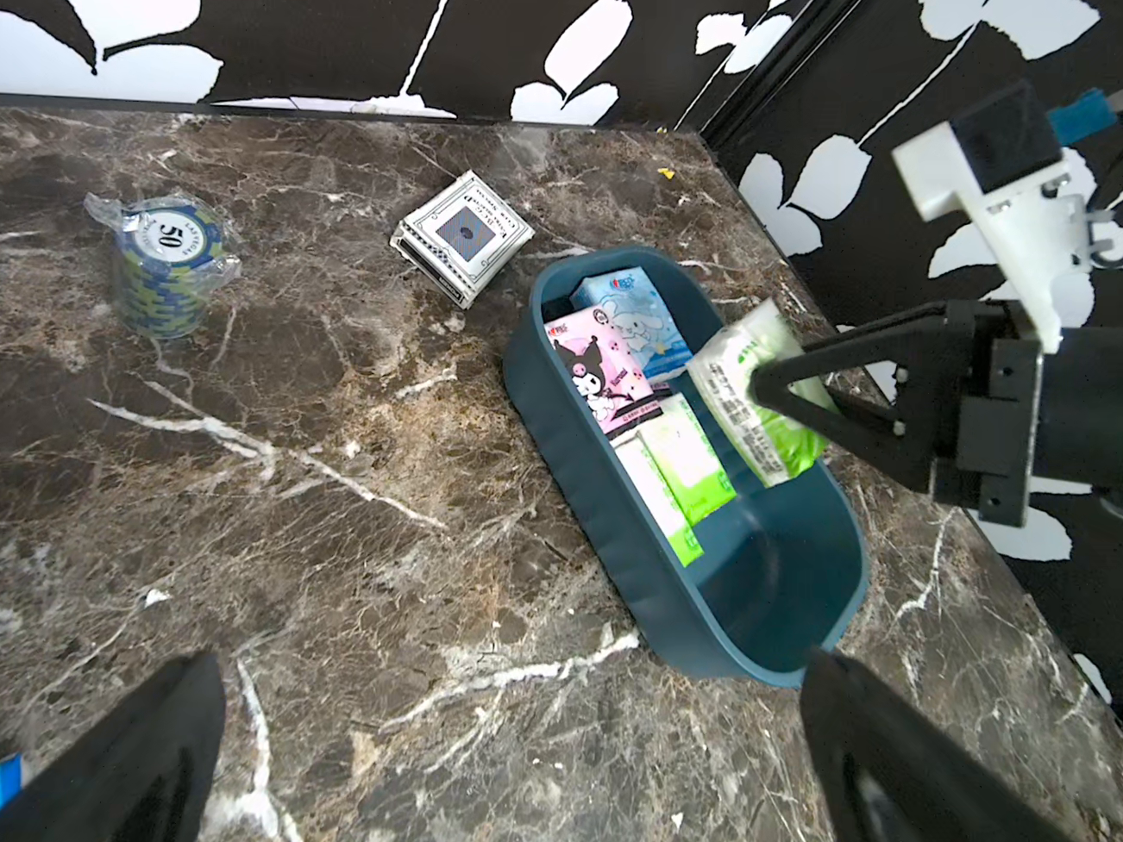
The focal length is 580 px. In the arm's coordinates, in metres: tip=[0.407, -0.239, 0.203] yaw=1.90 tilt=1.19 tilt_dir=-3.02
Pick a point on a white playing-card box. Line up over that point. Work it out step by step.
White playing-card box: pixel (464, 238)
Where the gripper would land: (299, 775)
Gap right in the picture: about 0.037 m
Gap up in the picture: about 0.281 m
Picture right, in the arm's axes = (cos(yaw), sin(yaw)) = (cos(1.90), sin(1.90)) = (-0.323, 0.946)
Picture up, in the arm's axes = (-sin(yaw), cos(yaw)) = (-0.946, -0.323)
Move = gap right * picture right + gap up * picture up = 0.037 * (-0.323, 0.946) + 0.281 * (-0.946, -0.323) = (-0.278, -0.056) m
New position = tip + move = (0.407, -0.239) + (-0.278, -0.056) = (0.129, -0.295) m
Length of the move = sqrt((-0.278)^2 + (-0.056)^2) = 0.284 m
Lined up already (within 0.02 m)? 0.284 >= 0.02, so no
